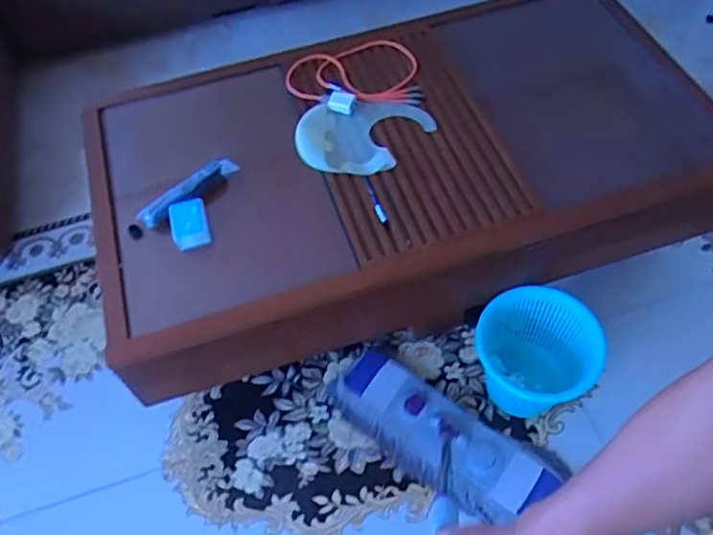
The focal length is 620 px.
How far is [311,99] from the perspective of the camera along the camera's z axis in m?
1.41

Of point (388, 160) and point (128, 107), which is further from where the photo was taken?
point (128, 107)

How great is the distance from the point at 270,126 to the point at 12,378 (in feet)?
2.83

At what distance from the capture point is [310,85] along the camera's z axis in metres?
1.45

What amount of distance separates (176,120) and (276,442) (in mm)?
842

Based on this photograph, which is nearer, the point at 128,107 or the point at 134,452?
the point at 134,452

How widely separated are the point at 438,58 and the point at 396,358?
2.415 ft

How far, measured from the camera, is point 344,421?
1.38 m

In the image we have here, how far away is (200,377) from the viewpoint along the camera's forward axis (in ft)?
3.91

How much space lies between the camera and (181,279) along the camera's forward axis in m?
1.28

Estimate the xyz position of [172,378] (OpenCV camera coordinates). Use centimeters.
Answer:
(-33.8, 20.4, 114.9)

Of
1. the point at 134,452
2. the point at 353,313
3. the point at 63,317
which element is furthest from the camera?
the point at 63,317

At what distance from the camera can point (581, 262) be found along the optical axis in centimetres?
122.3

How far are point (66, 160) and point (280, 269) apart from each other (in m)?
0.91

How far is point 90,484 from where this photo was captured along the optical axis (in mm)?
1336

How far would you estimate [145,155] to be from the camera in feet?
5.52

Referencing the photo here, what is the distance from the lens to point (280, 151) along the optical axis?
5.249 ft

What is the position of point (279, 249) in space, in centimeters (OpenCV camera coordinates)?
(-15.8, -3.6, 127.5)

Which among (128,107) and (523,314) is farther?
(128,107)

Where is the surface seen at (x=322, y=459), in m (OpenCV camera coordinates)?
(-0.073, 0.413, 1.339)

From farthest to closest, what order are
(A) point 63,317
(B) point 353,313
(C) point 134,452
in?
1. (A) point 63,317
2. (C) point 134,452
3. (B) point 353,313

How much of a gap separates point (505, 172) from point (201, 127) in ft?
2.62

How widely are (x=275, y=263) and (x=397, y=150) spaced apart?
1.122 feet
